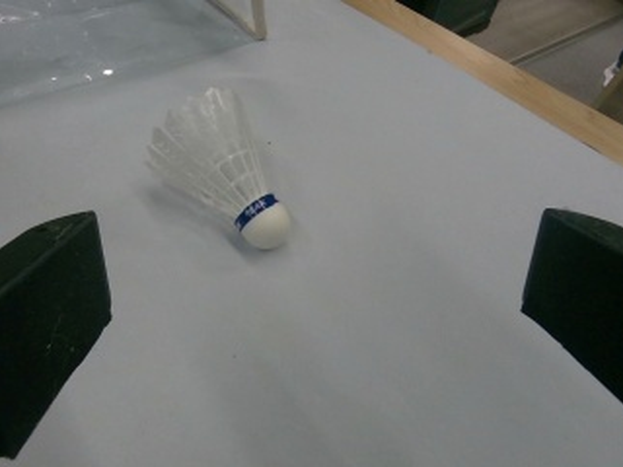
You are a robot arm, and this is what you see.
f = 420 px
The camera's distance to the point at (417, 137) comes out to 30.7 cm.
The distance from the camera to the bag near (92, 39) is 32.5 cm.
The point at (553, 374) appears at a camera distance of 20.6 cm.
